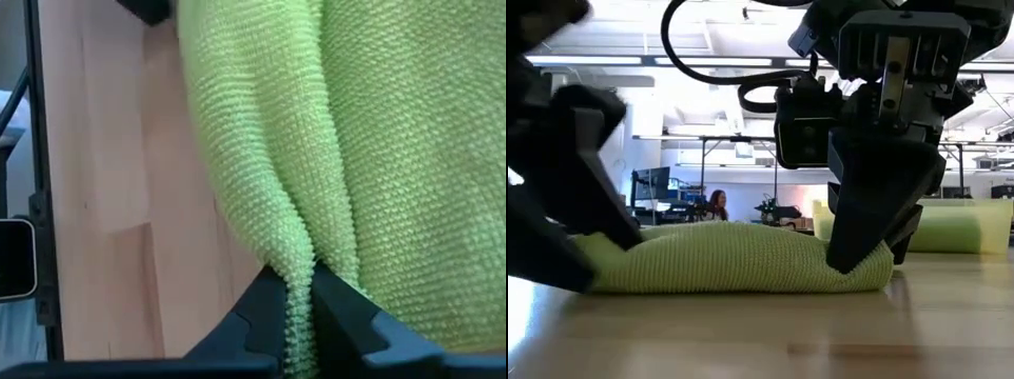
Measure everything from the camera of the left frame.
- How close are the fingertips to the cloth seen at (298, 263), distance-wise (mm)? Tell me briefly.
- 15 mm from the fingertips.
